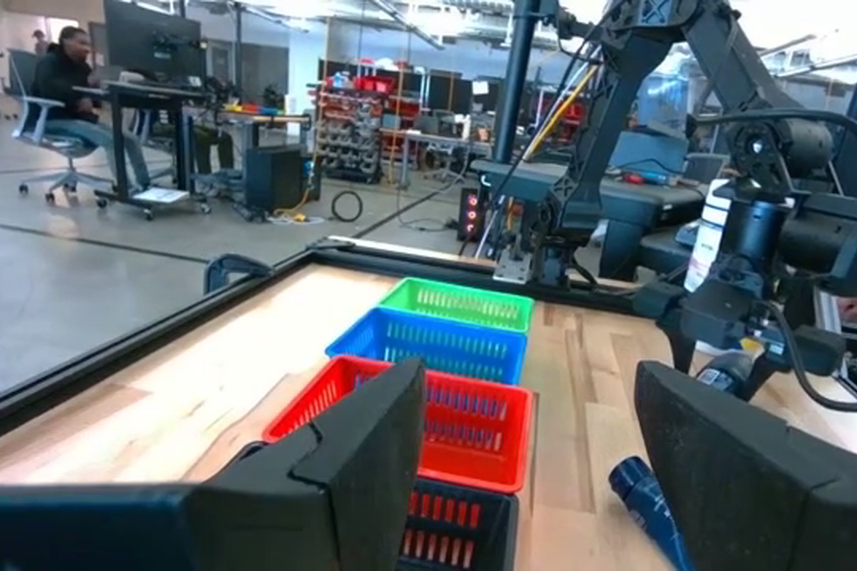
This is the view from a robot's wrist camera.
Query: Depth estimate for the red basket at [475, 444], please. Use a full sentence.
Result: In camera coordinates, the red basket at [475, 444] has a depth of 37.1 centimetres.
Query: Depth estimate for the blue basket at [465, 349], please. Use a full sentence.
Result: In camera coordinates, the blue basket at [465, 349] has a depth of 42.6 centimetres.
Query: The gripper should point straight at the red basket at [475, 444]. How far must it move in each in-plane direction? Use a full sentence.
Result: Centering the claw on the red basket at [475, 444] means moving it 1.8 centimetres left and 17.6 centimetres down.
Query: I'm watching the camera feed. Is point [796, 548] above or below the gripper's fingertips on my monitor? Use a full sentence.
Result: Point [796, 548] appears below the gripper's fingertips in the image.
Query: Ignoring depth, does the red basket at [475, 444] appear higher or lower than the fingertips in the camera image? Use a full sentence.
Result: The red basket at [475, 444] is lower in the camera image.
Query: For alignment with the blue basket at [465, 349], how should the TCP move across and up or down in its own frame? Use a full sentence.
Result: In the gripper's own frame, pointing the fingers straight at the blue basket at [465, 349] calls for a shift of 2.7 centimetres left and 13.6 centimetres down.
